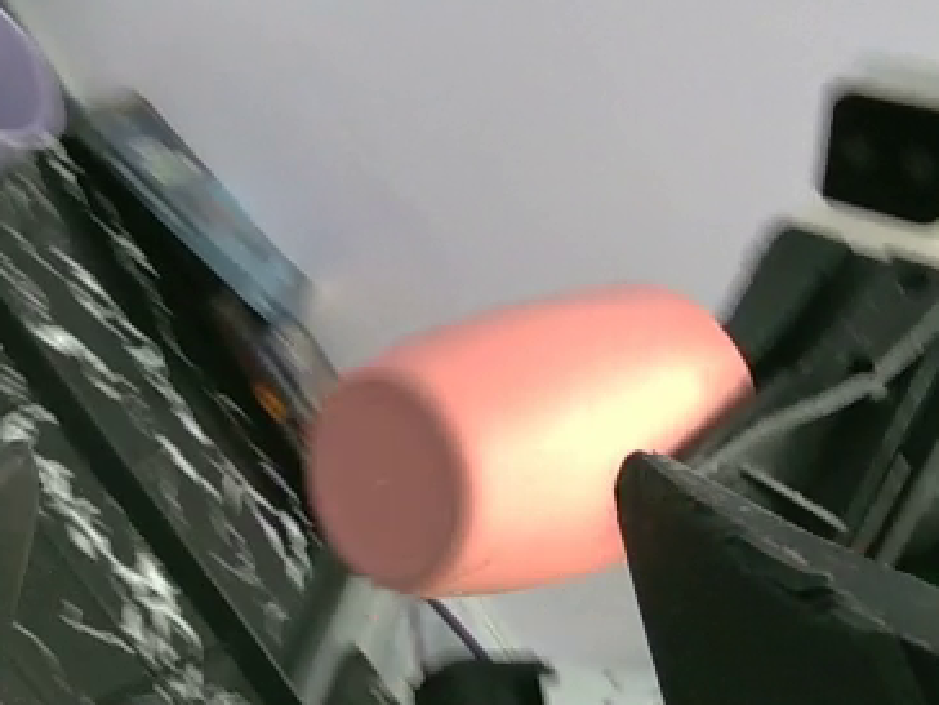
If an editor dragged the two together until they overlapped, respecting occlusion by depth, which of the coral pink cup at pixel <468, 455> or the mauve cup at pixel <3, 91> would get covered?
=> the mauve cup
If the photo were rotated 180 degrees, would the coral pink cup at pixel <468, 455> be to the right or left of the mauve cup at pixel <3, 91>?
=> left
Turned upside down, would this picture show the mauve cup at pixel <3, 91> on the gripper's right?
=> yes
